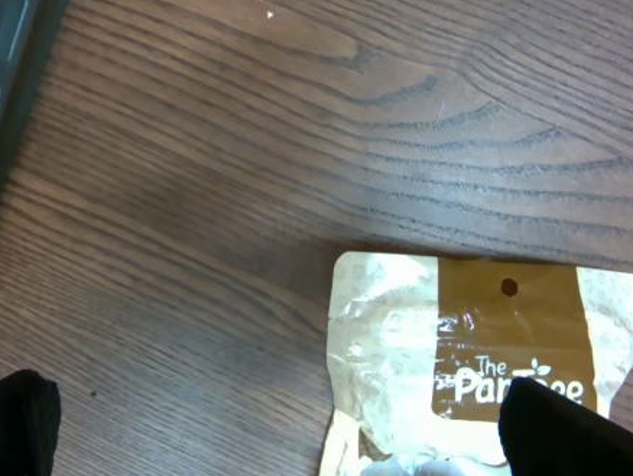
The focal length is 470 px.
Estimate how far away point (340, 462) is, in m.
0.241
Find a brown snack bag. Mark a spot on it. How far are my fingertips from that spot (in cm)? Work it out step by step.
Where the fingertips would meet: pixel (268, 399), depth ≈ 9.5 cm
Brown snack bag: pixel (450, 326), depth ≈ 19.0 cm
Forward = object depth - fingertip depth = 19.0 - 9.5 = 9.5 cm
Right of the fingertips ≈ 7.3 cm
Down from the fingertips ≈ 0.4 cm
Straight-line distance = sqrt(forward^2 + right^2 + down^2) = sqrt(9.5^2 + 7.3^2 + 0.4^2) = 12.0 cm
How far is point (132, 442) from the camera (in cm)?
25.4
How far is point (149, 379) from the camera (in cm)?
24.9
